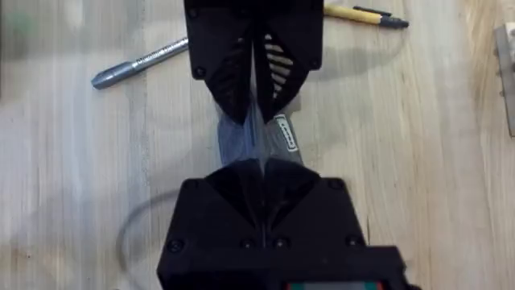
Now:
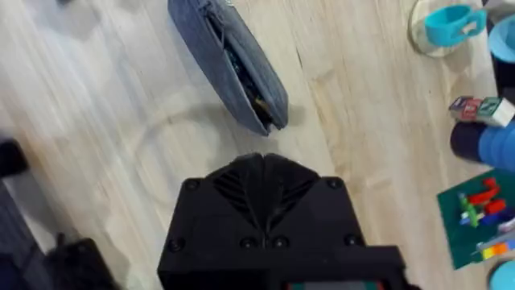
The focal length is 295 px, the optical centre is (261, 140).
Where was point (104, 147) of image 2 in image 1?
[68, 279]
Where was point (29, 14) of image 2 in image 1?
[57, 92]
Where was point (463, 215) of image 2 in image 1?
out of view
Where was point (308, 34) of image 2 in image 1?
[387, 203]
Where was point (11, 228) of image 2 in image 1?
out of view
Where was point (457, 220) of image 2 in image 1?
out of view
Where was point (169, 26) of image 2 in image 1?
[211, 146]
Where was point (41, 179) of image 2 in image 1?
out of view
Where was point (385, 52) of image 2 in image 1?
[491, 256]
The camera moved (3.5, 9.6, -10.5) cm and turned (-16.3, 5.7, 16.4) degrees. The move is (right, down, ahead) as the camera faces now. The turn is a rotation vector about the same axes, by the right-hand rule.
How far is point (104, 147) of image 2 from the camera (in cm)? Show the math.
In image 1: (68, 279)
Lens distortion: small
With the camera's turn undone = (68, 279) rotated by (16.3, -5.7, -16.4) degrees = (83, 241)
Shift in y = 241 - 147 = 94 px
Pixels from centre = 241 - 140 = 101 px
Depth = (focal length × move down - pixels from centre × move ahead) / shift = (295 × 9.6 - 101 × (-10.5)) / 94 = (2832 - (-1060.5)) / 94 = 3892.5 / 94 = 41.4 cm
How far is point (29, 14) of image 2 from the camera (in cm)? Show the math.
In image 1: (57, 92)
Lens distortion: small
With the camera's turn undone = (57, 92) rotated by (16.3, -5.7, -16.4) degrees = (-24, 69)
Shift in y = 69 - 14 = 55 px
Pixels from centre = 69 - 140 = -71 px
Depth = (focal length × move down - pixels from centre × move ahead) / shift = (295 × 9.6 - (-71) × (-10.5)) / 55 = (2832 - 745.5) / 55 = 2086.5 / 55 = 37.9 cm
